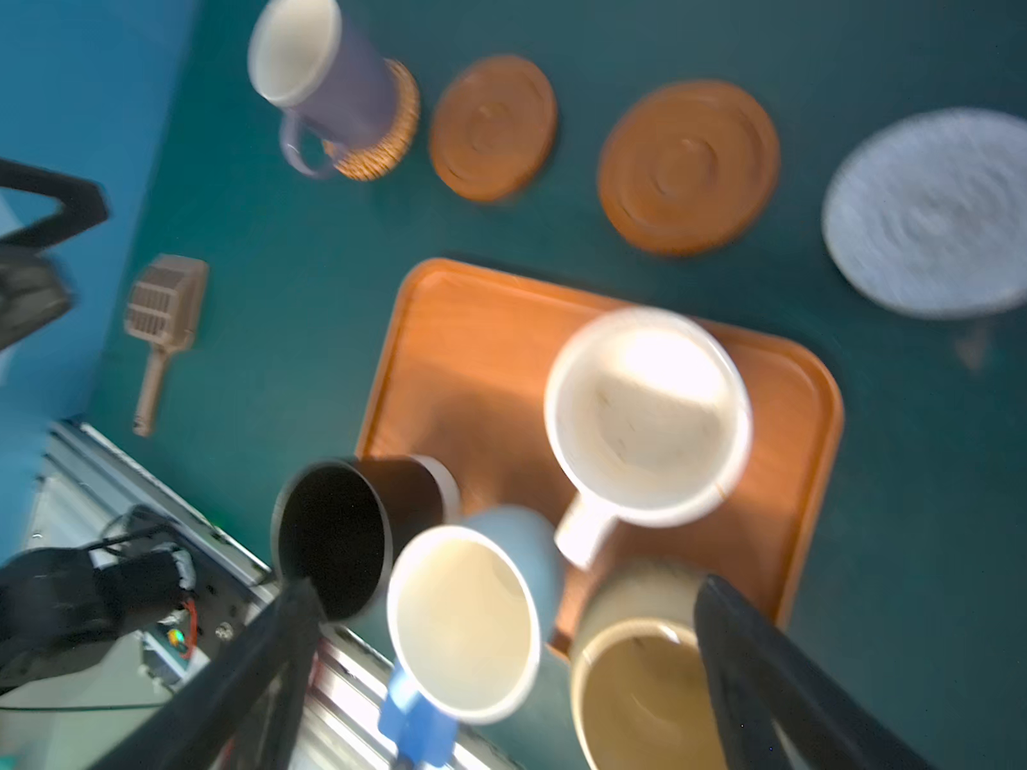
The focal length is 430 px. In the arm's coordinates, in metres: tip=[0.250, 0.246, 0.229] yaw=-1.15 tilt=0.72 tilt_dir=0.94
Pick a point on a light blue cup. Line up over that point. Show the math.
Light blue cup: pixel (477, 579)
Going straight down, the gripper lands at: (594, 503)
Gap right in the image ≈ -0.090 m
Gap up in the image ≈ -0.062 m
Image right, in the arm's axes = (cos(yaw), sin(yaw)) = (cos(-1.15), sin(-1.15)) = (0.408, -0.913)
Image up, in the arm's axes = (-sin(yaw), cos(yaw)) = (0.913, 0.408)
Move = gap right * image right + gap up * image up = -0.090 * (0.408, -0.913) + (-0.062) * (0.913, 0.408) = (-0.093, 0.057) m
Goal = tip + move = (0.250, 0.246) + (-0.093, 0.057) = (0.157, 0.303) m
Length of the move = sqrt((-0.093)^2 + 0.057^2) = 0.109 m
Lined up before moving (within 0.02 m)? 0.109 >= 0.02, so no
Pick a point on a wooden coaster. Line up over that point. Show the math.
Wooden coaster: pixel (691, 148)
Going straight down, the gripper lands at: (594, 503)
Gap right in the image ≈ 0.057 m
Gap up in the image ≈ 0.205 m
Image right, in the arm's axes = (cos(yaw), sin(yaw)) = (cos(-1.15), sin(-1.15)) = (0.408, -0.913)
Image up, in the arm's axes = (-sin(yaw), cos(yaw)) = (0.913, 0.408)
Move = gap right * image right + gap up * image up = 0.057 * (0.408, -0.913) + 0.205 * (0.913, 0.408) = (0.210, 0.032) m
Goal = tip + move = (0.250, 0.246) + (0.210, 0.032) = (0.460, 0.278) m
Length of the move = sqrt(0.210^2 + 0.032^2) = 0.212 m
Lined up before moving (within 0.02 m)? 0.212 >= 0.02, so no
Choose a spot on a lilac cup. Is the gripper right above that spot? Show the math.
Lilac cup: pixel (319, 70)
Going straight down, the gripper lands at: (594, 503)
Gap right in the image ≈ -0.187 m
Gap up in the image ≈ 0.272 m
Image right, in the arm's axes = (cos(yaw), sin(yaw)) = (cos(-1.15), sin(-1.15)) = (0.408, -0.913)
Image up, in the arm's axes = (-sin(yaw), cos(yaw)) = (0.913, 0.408)
Move = gap right * image right + gap up * image up = -0.187 * (0.408, -0.913) + 0.272 * (0.913, 0.408) = (0.172, 0.282) m
Goal = tip + move = (0.250, 0.246) + (0.172, 0.282) = (0.422, 0.528) m
Length of the move = sqrt(0.172^2 + 0.282^2) = 0.330 m
Lined up (within 0.02 m)? 0.330 >= 0.02, so no
